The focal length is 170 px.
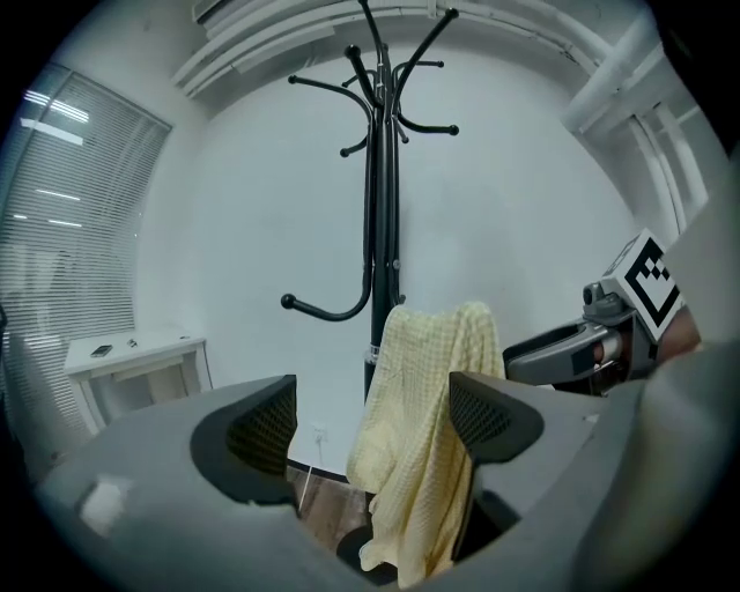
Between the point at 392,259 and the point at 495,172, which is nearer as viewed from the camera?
the point at 392,259

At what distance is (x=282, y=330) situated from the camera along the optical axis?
683 millimetres

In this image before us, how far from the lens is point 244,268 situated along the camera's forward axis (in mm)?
713

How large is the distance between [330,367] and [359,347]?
153 millimetres

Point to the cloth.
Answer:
(428,439)

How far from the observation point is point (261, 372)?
0.71m

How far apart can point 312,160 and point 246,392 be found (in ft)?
2.95

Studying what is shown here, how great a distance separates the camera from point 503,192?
52.9 cm

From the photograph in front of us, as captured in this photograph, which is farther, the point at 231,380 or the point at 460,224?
the point at 231,380

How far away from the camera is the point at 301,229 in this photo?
66.1cm

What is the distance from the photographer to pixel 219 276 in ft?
2.44

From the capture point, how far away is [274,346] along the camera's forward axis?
27.25 inches

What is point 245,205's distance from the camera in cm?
71.2

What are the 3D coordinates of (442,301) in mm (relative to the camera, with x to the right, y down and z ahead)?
(236, 34, 583)

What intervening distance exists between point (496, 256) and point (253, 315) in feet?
3.40

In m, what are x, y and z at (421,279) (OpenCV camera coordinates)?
(0.163, -0.043, 0.593)

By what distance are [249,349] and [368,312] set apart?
0.63 metres

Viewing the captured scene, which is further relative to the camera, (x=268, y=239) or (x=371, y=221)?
(x=268, y=239)
